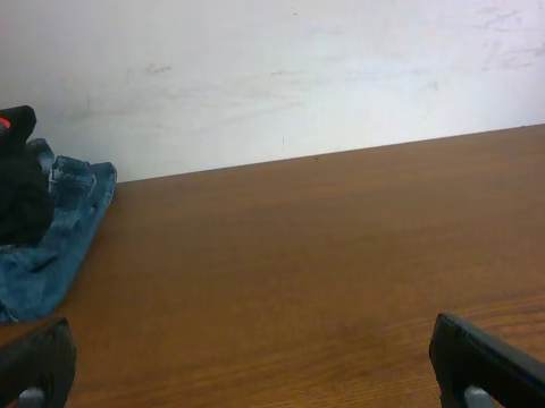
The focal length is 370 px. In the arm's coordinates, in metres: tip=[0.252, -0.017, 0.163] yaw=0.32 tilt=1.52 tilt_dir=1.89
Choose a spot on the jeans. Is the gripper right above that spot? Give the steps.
Jeans: pixel (16, 278)
Where the gripper would land: below the image
Gap right in the image ≈ -0.234 m
Gap up in the image ≈ 0.199 m
Image right, in the arm's axes = (cos(yaw), sin(yaw)) = (cos(0.32), sin(0.32)) = (0.949, 0.315)
Image up, in the arm's axes = (-sin(yaw), cos(yaw)) = (-0.315, 0.949)
Move = gap right · image right + gap up · image up = -0.234 · (0.949, 0.315) + 0.199 · (-0.315, 0.949) = (-0.285, 0.115) m
Target = tip + move = (0.252, -0.017) + (-0.285, 0.115) = (-0.033, 0.098) m
Distance to move = √((-0.285)² + 0.115²) = 0.307 m
Lined up (within 0.02 m)? 0.307 ≥ 0.02, so no
